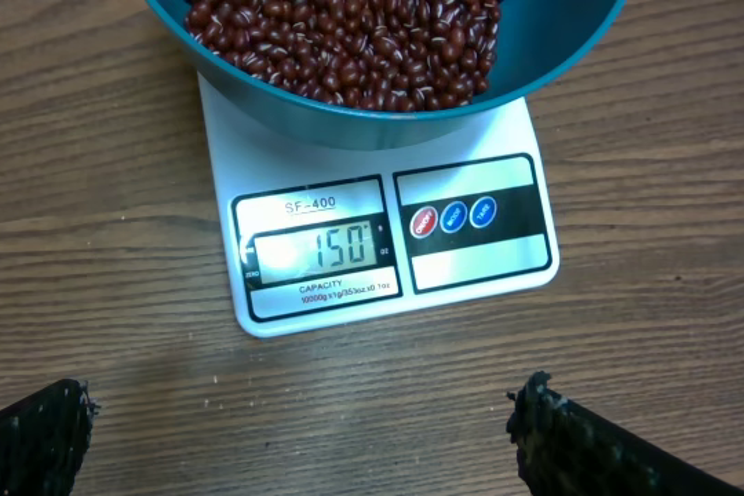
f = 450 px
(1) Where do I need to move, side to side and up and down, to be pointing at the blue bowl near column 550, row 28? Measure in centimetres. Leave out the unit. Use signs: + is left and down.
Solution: (-8.8, -7.4)
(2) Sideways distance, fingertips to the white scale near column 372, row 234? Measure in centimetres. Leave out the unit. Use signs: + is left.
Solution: -2.9
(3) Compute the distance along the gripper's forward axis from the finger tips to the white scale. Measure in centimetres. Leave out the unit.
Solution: 11.2
